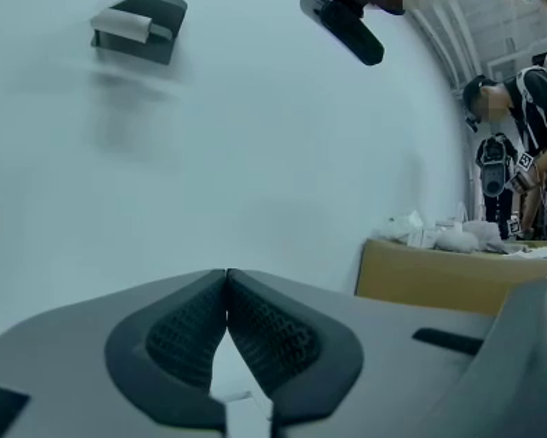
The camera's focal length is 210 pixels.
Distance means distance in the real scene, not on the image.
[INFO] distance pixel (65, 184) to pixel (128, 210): 5.2 inches.
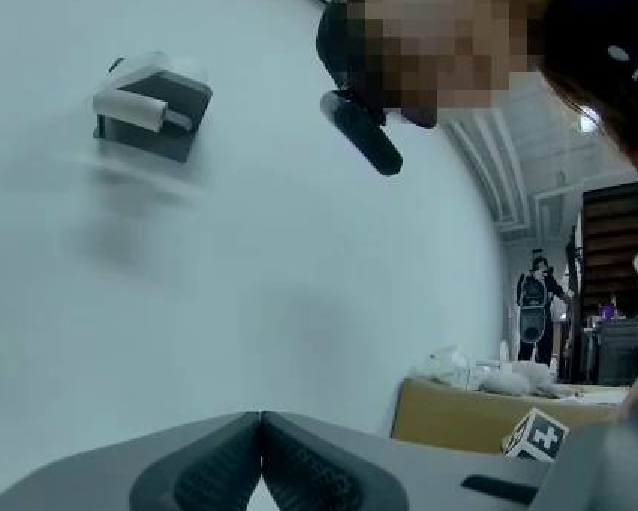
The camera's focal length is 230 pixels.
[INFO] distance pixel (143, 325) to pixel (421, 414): 29.9 inches.
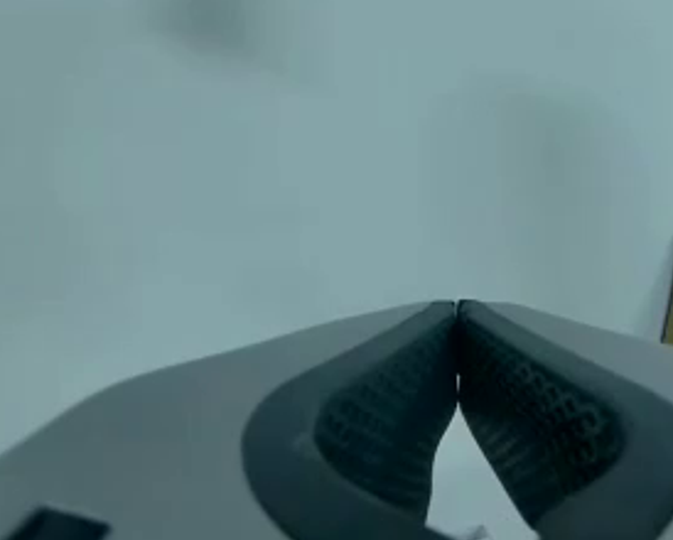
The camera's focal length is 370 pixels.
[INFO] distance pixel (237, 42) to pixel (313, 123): 4.3 inches.
